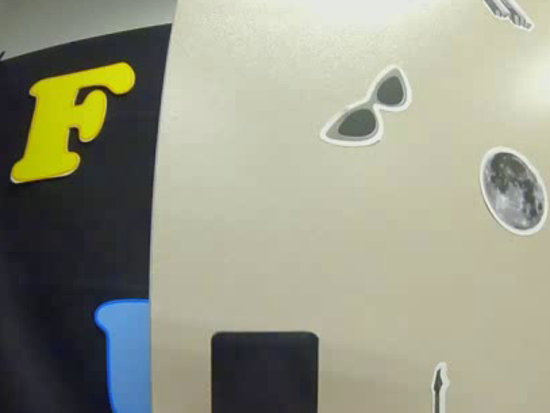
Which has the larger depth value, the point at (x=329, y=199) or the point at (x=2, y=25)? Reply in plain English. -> Between the point at (x=2, y=25) and the point at (x=329, y=199), the one that lies farther from the camera is the point at (x=2, y=25).
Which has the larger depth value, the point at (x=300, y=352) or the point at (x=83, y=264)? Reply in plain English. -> Between the point at (x=83, y=264) and the point at (x=300, y=352), the one that lies farther from the camera is the point at (x=83, y=264).
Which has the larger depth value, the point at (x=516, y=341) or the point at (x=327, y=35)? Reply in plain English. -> Between the point at (x=327, y=35) and the point at (x=516, y=341), the one that lies farther from the camera is the point at (x=327, y=35).
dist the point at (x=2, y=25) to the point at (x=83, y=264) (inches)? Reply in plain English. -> From the point at (x=2, y=25) to the point at (x=83, y=264) it is 38.3 in.
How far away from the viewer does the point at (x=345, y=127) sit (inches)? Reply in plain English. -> The point at (x=345, y=127) has a depth from the camera of 6.6 in.
